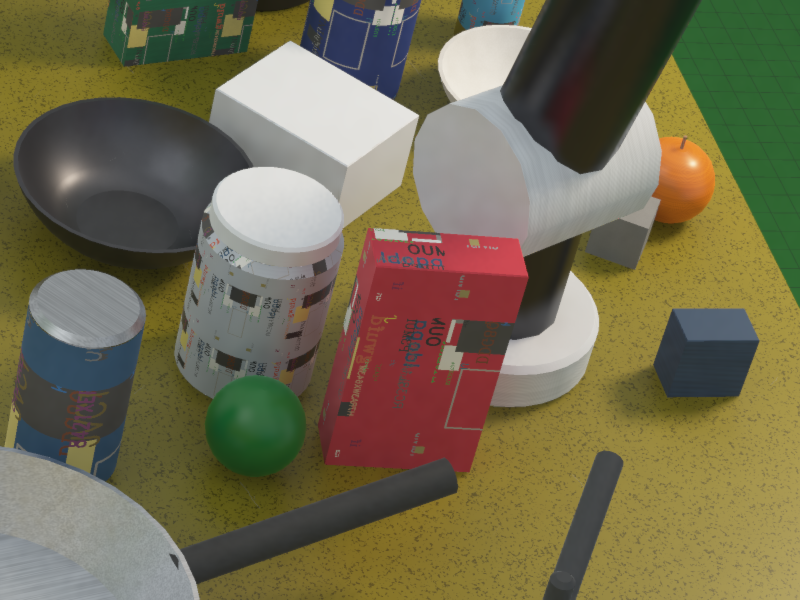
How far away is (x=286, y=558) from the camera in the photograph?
1.754 metres

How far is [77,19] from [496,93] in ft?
1.370

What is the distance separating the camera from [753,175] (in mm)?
3633

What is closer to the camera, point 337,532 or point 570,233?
point 337,532

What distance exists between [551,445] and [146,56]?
0.428m

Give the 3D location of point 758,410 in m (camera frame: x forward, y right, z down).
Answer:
(1.945, 0.230, 0.071)

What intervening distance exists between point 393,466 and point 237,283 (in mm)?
152

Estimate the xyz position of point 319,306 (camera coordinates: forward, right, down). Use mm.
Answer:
(1808, -48, 4)

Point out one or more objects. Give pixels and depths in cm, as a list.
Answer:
- cube (624, 236): 201.7 cm
- block (706, 352): 191.6 cm

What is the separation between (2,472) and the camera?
1.711 meters

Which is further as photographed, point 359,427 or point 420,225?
point 420,225

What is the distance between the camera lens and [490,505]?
1824 millimetres

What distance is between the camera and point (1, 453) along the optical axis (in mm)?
1709

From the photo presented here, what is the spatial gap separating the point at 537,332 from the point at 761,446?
161 millimetres

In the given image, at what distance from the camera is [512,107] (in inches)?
70.68

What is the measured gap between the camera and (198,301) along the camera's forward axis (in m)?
1.810

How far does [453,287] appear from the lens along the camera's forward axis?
1741mm

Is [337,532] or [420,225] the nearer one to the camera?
[337,532]
